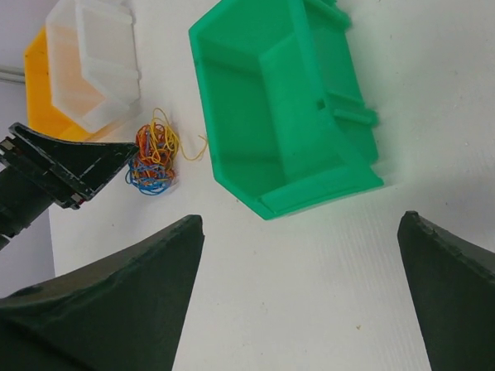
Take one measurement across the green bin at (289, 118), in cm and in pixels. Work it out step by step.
Actual span ≈ 13.1 cm
Edges: (203, 112), (353, 70)
Span in the image = √((353 - 203)² + (112 - 70)²) = 156 px
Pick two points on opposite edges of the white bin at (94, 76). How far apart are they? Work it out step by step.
Actual span ≈ 13.6 cm
Edges: (49, 59), (134, 51)
Span in the image = √((134 - 49)² + (59 - 51)²) = 85 px
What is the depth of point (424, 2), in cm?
27.1
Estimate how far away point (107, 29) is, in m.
0.511
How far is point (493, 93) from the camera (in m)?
0.241
